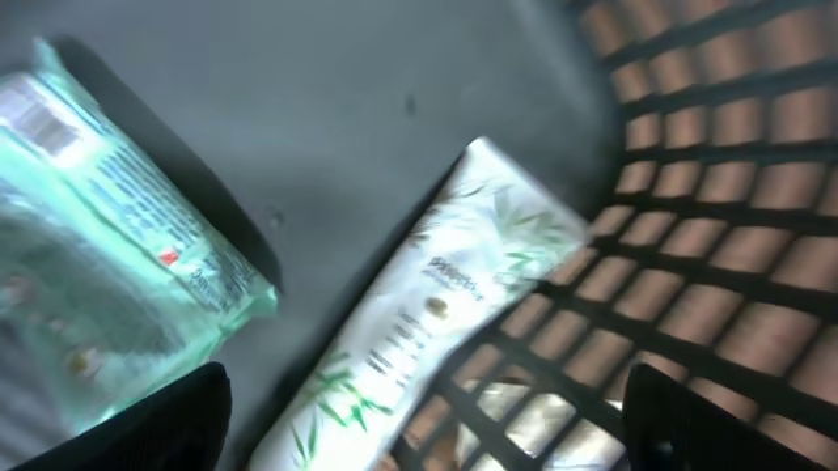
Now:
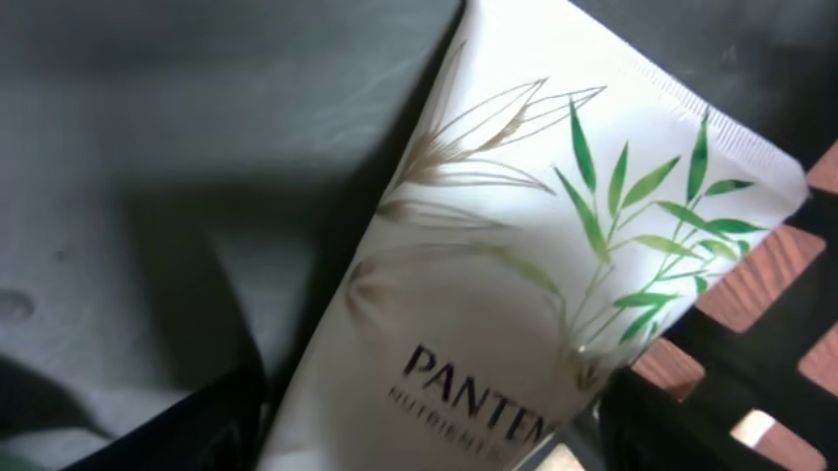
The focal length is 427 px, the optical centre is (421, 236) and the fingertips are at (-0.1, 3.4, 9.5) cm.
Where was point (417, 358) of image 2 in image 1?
[434, 260]
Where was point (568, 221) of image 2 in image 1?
[492, 225]
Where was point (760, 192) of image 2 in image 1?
[569, 231]
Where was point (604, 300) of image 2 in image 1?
[505, 252]
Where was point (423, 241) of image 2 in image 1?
[442, 222]
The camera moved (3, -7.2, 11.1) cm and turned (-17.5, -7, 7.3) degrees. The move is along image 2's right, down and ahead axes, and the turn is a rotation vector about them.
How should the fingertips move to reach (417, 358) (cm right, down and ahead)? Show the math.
Match in image 1: (434, 260)
Lens distortion: small
Corrected for the turn = (434, 260) rotated by (17.5, 7, -7.3) degrees = (483, 122)
Shift in y = 122 − 358 = -236 px
Pixels from centre = 122 − 236 = -114 px
Depth = (focal length × move down − pixels from centre × move ahead) / shift = (427 × (-7.2) − (-114) × 11.1) / (-236) = (-3074.4 − (-1265.4)) / (-236) = -1809 / (-236) = 7.7 cm
Right of the camera = (x − centre x) × depth / focal length = (417 − 421) × 7.7 / 427 = -0.1 cm
Down from the camera = (y − centre y) × depth / focal length = (358 − 236) × 7.7 / 427 = 2.2 cm
From the fingertips = (right, down, depth) − fingertips = (-0.1, 2.2, 7.7) − (-0.1, 3.4, 9.5) = (0.0, -1.2, -1.8) cm
Between the fingers? no
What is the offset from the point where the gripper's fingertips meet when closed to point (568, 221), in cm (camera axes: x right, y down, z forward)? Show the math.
Match in image 1: (492, 225)
Lens distortion: small
Corrected for the turn = (492, 225) rotated by (17.5, 7, -7.3) degrees = (542, 73)
Shift in y = 73 − 221 = -148 px
Pixels from centre = 73 − 236 = -163 px
Depth = (focal length × move down − pixels from centre × move ahead) / shift = (427 × (-7.2) − (-163) × 11.1) / (-148) = (-3074.4 − (-1809.3)) / (-148) = -1265.1 / (-148) = 8.5 cm
Right of the camera = (x − centre x) × depth / focal length = (568 − 421) × 8.5 / 427 = 2.9 cm
Down from the camera = (y − centre y) × depth / focal length = (221 − 236) × 8.5 / 427 = -0.3 cm
From the fingertips = (right, down, depth) − fingertips = (2.9, -0.3, 8.5) − (-0.1, 3.4, 9.5) = (3.0, -3.7, -1.0) cm
Between the fingers? no
